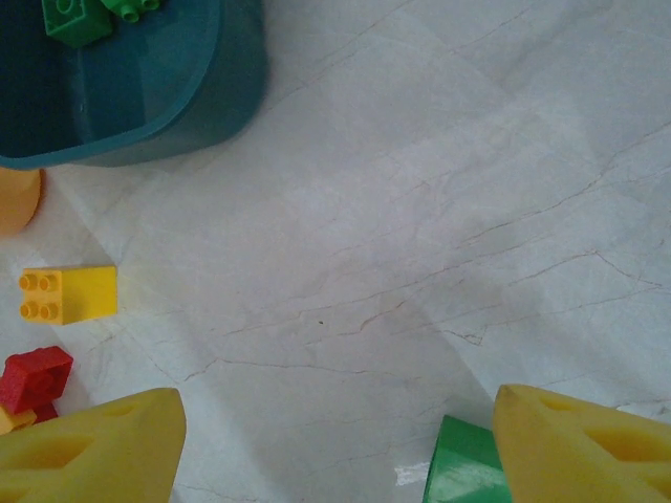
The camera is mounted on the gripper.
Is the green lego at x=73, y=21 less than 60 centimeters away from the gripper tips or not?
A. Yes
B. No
A.
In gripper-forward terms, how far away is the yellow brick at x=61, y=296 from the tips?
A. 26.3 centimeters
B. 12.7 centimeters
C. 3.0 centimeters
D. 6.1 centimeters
B.
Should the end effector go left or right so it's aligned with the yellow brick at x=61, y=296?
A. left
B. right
A.
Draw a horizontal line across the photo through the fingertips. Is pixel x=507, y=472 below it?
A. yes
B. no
A.
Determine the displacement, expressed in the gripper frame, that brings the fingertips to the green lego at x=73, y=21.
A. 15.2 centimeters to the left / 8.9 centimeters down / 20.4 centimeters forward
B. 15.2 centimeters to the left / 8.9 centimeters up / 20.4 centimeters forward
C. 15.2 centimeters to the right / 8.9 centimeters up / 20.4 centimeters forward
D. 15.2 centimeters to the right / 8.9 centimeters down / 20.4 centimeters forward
B.
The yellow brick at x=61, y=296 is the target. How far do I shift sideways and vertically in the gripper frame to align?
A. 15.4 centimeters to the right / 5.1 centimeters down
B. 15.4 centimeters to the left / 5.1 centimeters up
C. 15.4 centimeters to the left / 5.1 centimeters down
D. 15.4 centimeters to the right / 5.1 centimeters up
C.
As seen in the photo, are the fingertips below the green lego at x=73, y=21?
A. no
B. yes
B.
